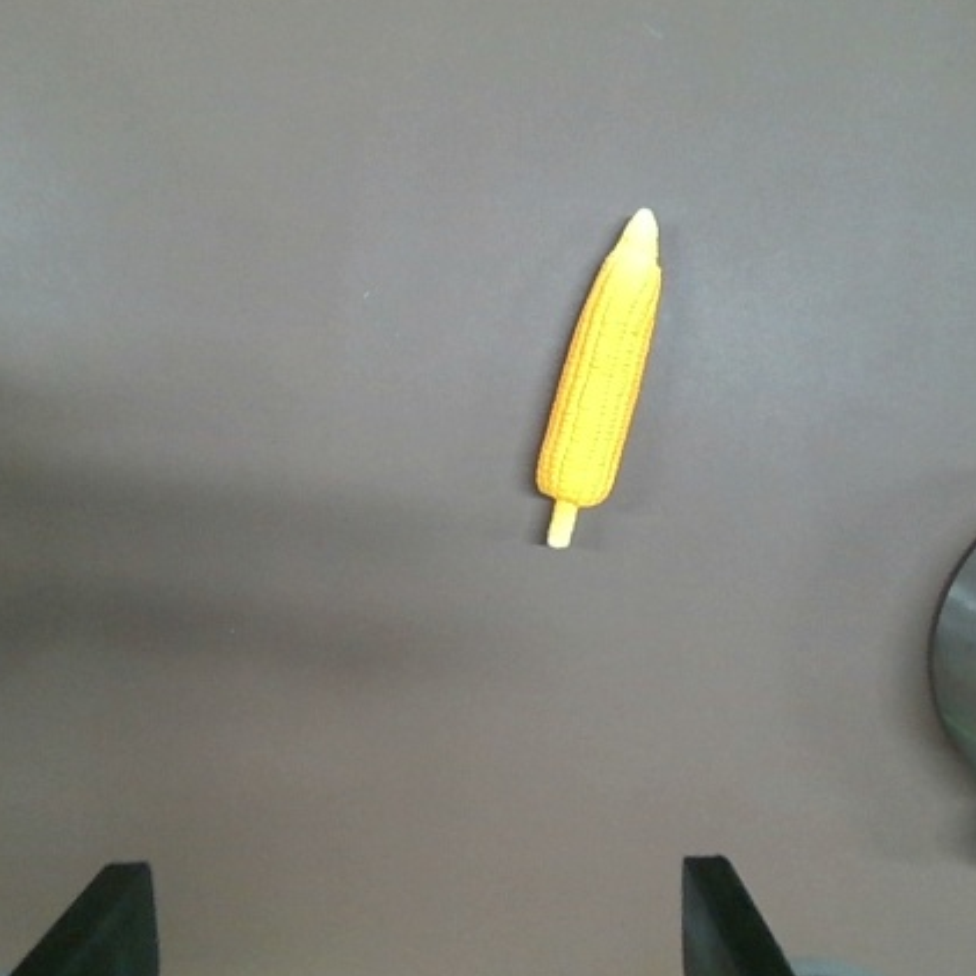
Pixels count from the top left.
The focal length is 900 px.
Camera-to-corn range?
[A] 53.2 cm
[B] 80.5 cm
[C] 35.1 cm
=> [A] 53.2 cm
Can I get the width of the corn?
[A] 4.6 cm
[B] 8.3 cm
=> [A] 4.6 cm
